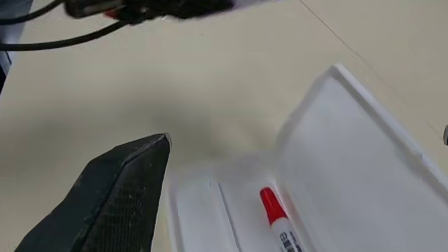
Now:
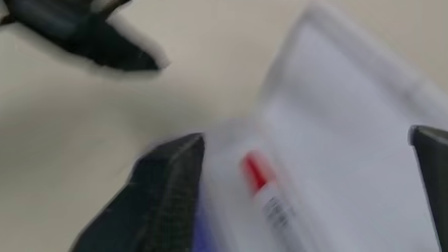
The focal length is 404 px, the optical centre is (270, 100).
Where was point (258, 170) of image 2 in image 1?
[272, 205]
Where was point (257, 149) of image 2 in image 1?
[272, 186]
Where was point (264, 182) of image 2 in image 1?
[277, 216]
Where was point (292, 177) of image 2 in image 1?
[302, 214]
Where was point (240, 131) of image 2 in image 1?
[258, 168]
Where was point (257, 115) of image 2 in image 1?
[273, 155]
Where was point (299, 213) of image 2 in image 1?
[307, 248]
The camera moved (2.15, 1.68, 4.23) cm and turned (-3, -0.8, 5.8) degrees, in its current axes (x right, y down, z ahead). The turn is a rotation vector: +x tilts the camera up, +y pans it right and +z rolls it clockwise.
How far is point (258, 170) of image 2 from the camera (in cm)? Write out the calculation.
Match in image 1: (272, 205)
Lens distortion: small
Without the rotation = (272, 205) rotated by (3, 0.8, -5.8) degrees = (287, 182)
Disparity in x = 287 − 258 = 29 px
Pixels from centre = 287 − 270 = 17 px
Depth = (focal length × move right − pixels from centre × move ahead) ÷ disparity = (404 × 2.15 − 17 × 4.23) ÷ 29 = (868.6 − 71.91) ÷ 29 = 796.69 ÷ 29 = 27.5 cm
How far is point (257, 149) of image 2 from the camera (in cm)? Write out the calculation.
Match in image 1: (272, 186)
Lens distortion: small
Without the rotation = (272, 186) rotated by (3, 0.8, -5.8) degrees = (285, 163)
Disparity in x = 285 − 257 = 28 px
Pixels from centre = 285 − 270 = 15 px
Depth = (focal length × move right − pixels from centre × move ahead) ÷ disparity = (404 × 2.15 − 15 × 4.23) ÷ 28 = (868.6 − 63.45) ÷ 28 = 805.15 ÷ 28 = 28.8 cm
